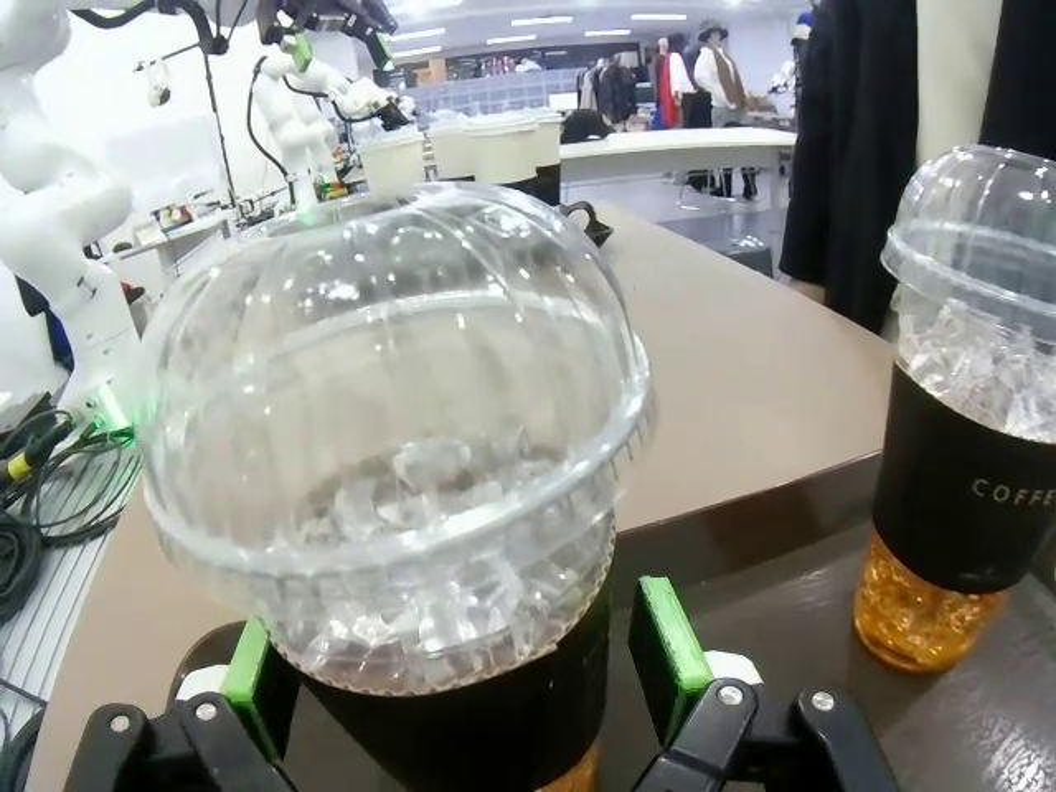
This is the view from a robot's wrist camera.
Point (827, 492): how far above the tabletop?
Approximately 19 mm
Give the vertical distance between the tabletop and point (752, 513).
Approximately 21 mm
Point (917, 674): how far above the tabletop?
Approximately 0 mm
